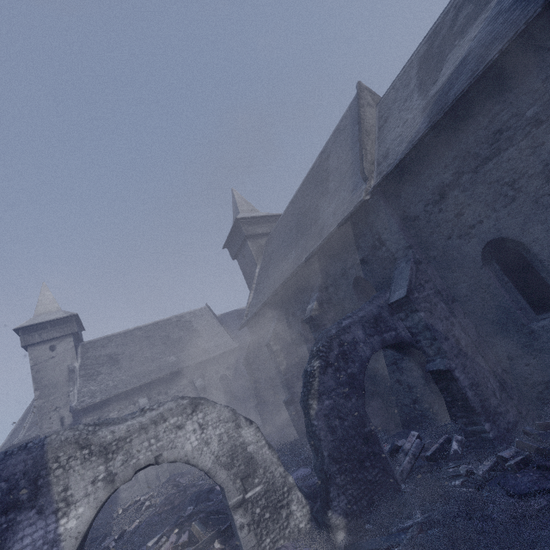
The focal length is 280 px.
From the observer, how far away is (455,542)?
4.23m

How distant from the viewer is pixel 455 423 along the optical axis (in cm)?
792

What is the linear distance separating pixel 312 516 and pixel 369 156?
10.5m

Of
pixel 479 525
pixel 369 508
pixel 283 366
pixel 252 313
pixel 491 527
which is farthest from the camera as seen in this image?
pixel 252 313

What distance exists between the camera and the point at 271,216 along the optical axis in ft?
78.5

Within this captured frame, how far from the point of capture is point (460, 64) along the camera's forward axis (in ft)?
22.8

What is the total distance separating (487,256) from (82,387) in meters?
26.7

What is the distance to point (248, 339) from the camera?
27.5m

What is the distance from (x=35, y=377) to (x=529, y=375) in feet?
98.5

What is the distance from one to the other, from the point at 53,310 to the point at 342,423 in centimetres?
2889

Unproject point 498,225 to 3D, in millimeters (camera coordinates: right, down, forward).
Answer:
(5274, -1169, 6504)

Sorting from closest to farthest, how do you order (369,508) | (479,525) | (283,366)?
(479,525), (369,508), (283,366)

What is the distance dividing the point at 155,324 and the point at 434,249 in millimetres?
27358

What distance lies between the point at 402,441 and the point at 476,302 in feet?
14.5

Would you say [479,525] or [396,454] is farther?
[396,454]

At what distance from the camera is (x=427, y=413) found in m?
8.74

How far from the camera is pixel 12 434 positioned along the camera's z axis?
24.0 m

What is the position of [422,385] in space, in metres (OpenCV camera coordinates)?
(4.66, 3.49, 8.69)

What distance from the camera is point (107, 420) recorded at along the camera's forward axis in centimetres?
633

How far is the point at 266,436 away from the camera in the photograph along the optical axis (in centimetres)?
1697

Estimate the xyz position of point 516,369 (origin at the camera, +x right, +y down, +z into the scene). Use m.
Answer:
(5.99, 2.36, 6.84)

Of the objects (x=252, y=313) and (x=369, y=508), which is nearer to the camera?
(x=369, y=508)

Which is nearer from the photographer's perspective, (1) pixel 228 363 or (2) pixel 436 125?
(2) pixel 436 125
